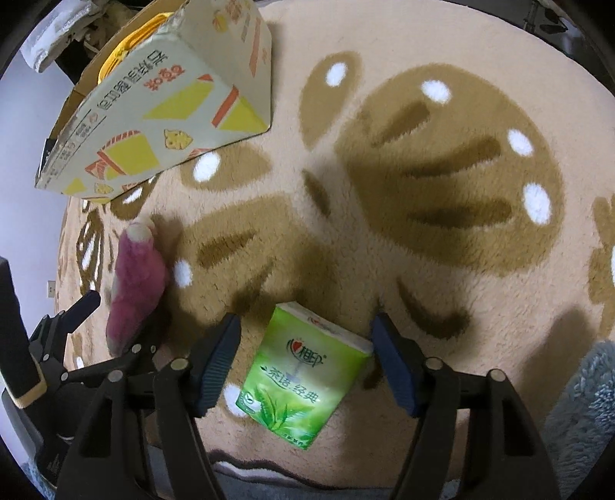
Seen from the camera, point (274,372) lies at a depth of 4.4 inches.
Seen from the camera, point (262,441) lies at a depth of 5.5 inches.
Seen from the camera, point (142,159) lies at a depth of 6.0 inches.
